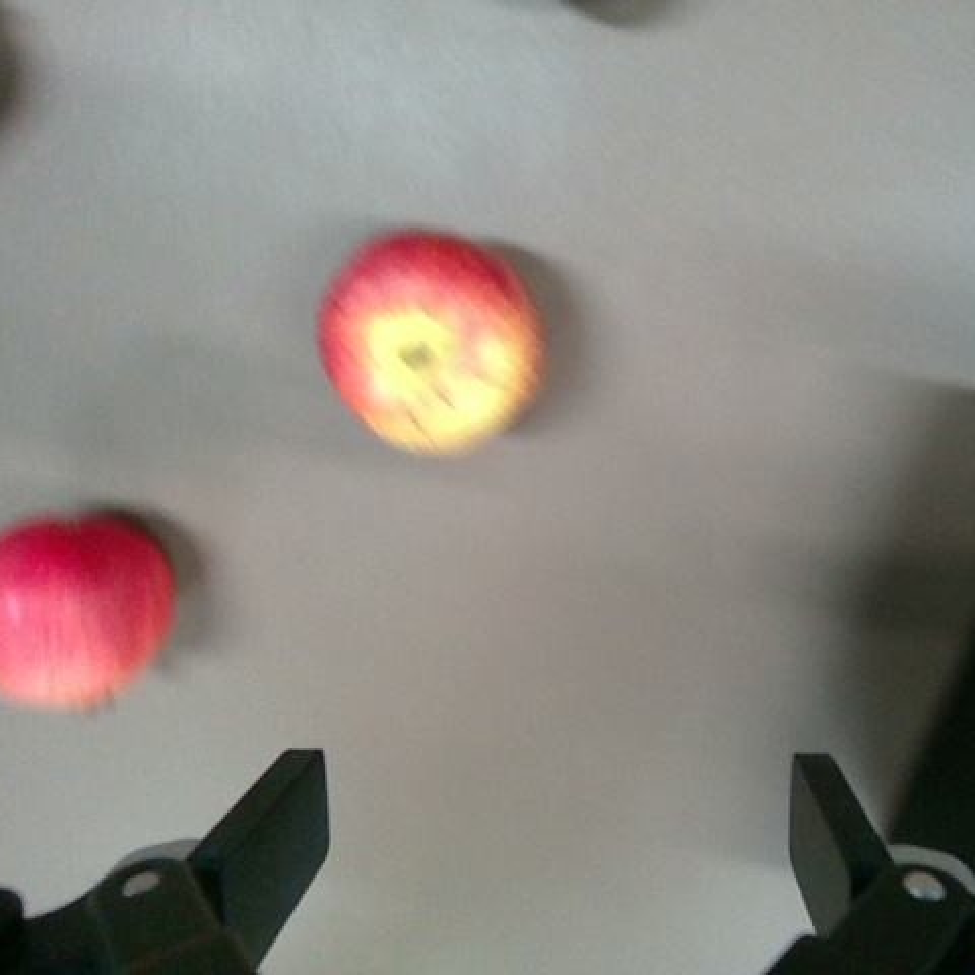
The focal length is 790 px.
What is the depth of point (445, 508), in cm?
34.0
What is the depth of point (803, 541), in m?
0.33
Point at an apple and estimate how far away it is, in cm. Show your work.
Position in the image: (427, 330)
Edges: (348, 263), (515, 415)
Size in pixels = √((515 − 348)² + (415 − 263)²) = 226 px
Physical size ≈ 7.2 cm
Depth = focal length × physical size / size in pixels = 790 × 7.2 / 226 = 25.2 cm
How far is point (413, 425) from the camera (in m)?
0.26
